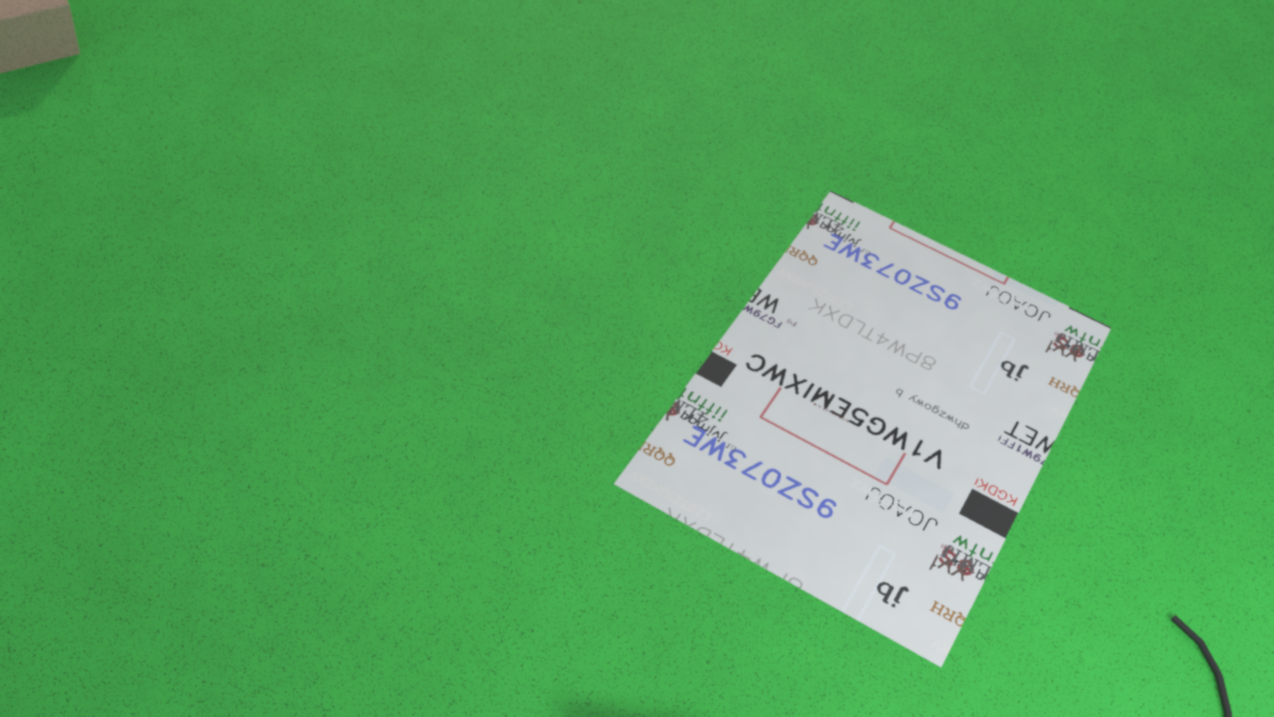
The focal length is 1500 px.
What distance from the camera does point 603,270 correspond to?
3.186 ft

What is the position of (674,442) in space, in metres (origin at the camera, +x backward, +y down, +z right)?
(-0.892, 0.050, 0.022)

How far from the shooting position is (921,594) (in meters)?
0.848

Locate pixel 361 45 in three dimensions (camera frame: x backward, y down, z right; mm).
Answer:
(-1078, -226, -198)

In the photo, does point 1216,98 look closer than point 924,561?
No

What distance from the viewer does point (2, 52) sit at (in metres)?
1.004

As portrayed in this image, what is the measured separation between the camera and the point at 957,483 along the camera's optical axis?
0.899 m

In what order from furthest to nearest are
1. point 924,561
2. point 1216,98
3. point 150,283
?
point 1216,98, point 150,283, point 924,561

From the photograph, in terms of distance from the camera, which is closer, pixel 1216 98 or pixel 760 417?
pixel 760 417

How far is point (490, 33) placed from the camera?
3.618 feet

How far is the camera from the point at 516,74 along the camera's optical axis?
1078 millimetres

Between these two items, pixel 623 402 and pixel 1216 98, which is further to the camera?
pixel 1216 98

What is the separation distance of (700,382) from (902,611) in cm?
18.8

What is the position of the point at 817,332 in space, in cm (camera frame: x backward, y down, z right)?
(-96.0, -1.7, 11.6)

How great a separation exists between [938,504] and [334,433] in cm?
35.7

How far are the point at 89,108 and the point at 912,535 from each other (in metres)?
0.610

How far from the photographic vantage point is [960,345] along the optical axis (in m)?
0.968

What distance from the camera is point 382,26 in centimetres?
109.3

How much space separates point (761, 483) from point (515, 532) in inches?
5.90

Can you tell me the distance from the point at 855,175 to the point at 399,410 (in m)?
0.377

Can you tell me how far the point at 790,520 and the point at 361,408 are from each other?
0.852 feet

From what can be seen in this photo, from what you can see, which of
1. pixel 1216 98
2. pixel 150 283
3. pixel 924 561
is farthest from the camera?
pixel 1216 98

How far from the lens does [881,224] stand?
1028 millimetres
